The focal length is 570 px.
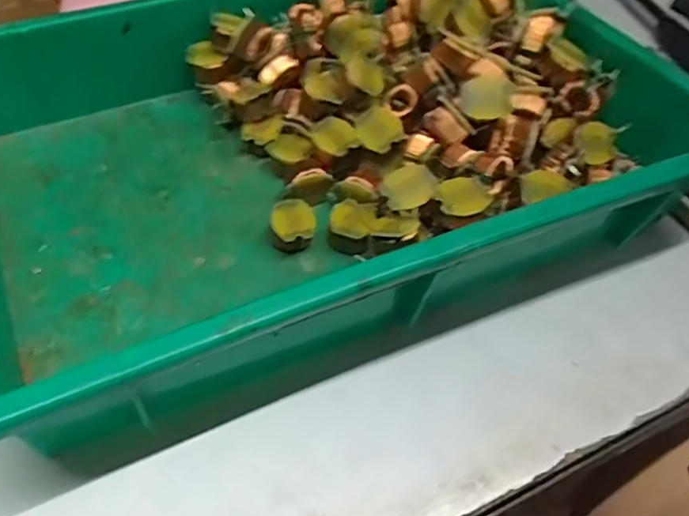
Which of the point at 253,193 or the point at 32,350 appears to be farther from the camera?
the point at 253,193

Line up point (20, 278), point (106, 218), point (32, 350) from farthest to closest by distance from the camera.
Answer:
point (106, 218) > point (20, 278) > point (32, 350)

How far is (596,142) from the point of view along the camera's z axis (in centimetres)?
38.6

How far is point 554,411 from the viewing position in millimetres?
312

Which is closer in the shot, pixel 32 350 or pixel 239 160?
pixel 32 350

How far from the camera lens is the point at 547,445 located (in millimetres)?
298

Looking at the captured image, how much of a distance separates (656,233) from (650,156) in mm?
54

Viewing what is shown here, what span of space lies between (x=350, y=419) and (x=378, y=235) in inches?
3.87

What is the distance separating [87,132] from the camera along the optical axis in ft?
1.317

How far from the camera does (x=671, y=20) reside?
0.585 meters

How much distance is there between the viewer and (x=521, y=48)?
404mm

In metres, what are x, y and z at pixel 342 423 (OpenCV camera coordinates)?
(-0.002, 0.085, 0.289)

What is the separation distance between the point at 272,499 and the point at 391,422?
0.073 meters

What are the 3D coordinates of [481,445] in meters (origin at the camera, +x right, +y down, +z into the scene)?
(0.066, 0.094, 0.292)

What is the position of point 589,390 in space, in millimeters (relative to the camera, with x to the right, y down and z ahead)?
(129, 72, 326)

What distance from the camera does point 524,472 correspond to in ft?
0.941

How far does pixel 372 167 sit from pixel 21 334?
0.786 ft

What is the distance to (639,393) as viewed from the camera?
0.328 metres

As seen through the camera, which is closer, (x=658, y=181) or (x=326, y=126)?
(x=658, y=181)

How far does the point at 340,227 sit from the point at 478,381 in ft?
0.378

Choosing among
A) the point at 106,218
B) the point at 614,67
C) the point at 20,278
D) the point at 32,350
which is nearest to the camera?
the point at 32,350

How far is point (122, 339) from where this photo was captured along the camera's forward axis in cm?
30.1

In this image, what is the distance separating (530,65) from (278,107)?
170 mm
